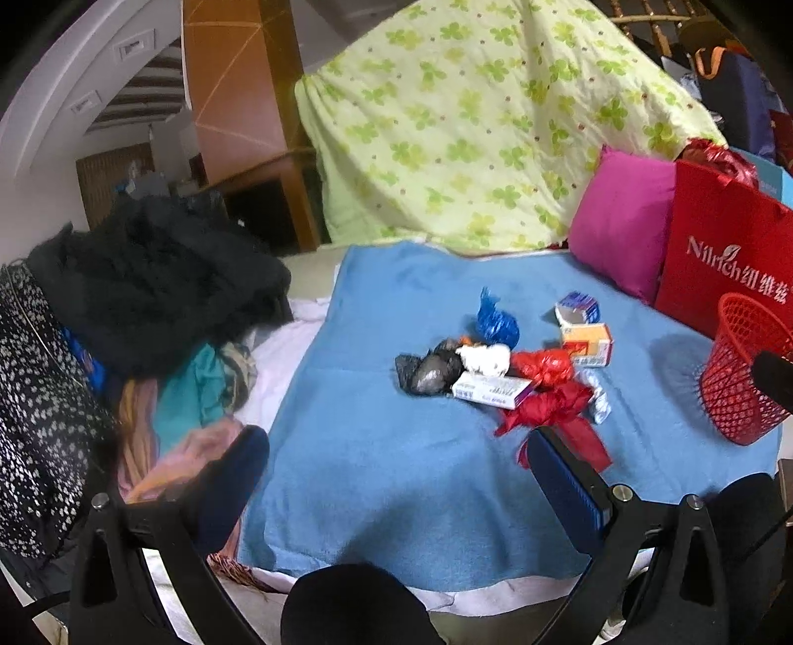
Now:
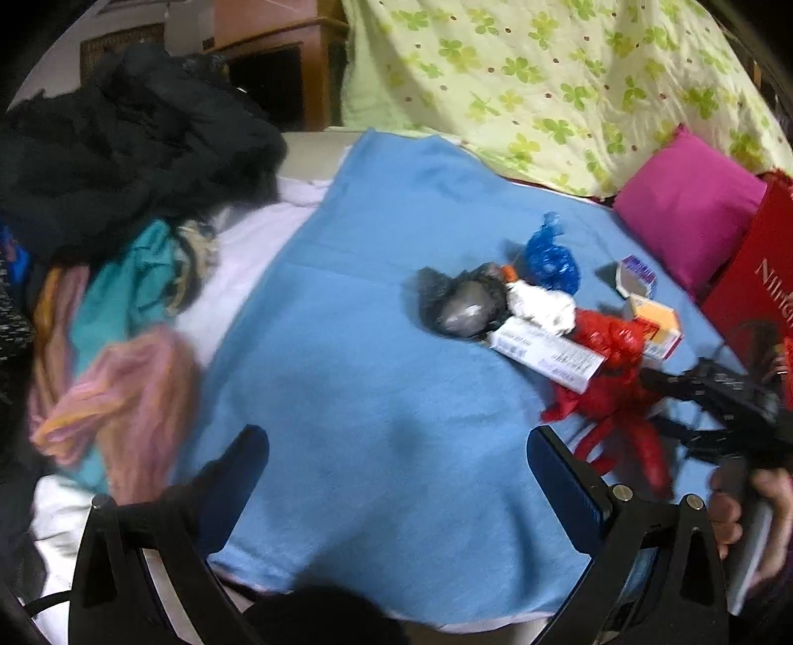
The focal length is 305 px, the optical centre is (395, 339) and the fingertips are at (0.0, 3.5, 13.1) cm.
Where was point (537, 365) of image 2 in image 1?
[482, 399]
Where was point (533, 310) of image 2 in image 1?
[478, 363]
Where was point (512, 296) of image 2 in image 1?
[462, 358]
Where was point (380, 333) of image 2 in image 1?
[377, 403]
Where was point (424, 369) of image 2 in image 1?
[407, 419]
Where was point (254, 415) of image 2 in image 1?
[299, 467]
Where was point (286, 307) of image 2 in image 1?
[312, 398]
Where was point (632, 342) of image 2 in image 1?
[555, 363]
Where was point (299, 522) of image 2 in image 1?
[335, 527]
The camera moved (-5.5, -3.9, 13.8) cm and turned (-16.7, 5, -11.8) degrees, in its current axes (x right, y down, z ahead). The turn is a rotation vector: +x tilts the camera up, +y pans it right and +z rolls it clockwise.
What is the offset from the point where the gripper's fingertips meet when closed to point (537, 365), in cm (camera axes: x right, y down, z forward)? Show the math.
Same point in image 1: (482, 399)
Lens distortion: too large to triangulate
Depth ≈ 24.3 cm
Right of the camera ≈ 12.3 cm
Down from the camera ≈ 2.2 cm
Offset = (right, down, depth) - fingertips = (12.3, 2.2, 24.3) - (0.0, 3.5, 13.1) = (12.3, -1.3, 11.2) cm
Would closing now pinch that exact spot? no
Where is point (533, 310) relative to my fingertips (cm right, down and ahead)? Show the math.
Same point in image 1: (478, 363)
Lens distortion: too large to triangulate
Depth ≈ 27.7 cm
Right of the camera ≈ 13.5 cm
Down from the camera ≈ -2.9 cm
Offset = (right, down, depth) - fingertips = (13.5, -2.9, 27.7) - (0.0, 3.5, 13.1) = (13.5, -6.4, 14.6) cm
Would closing now pinch that exact spot? no
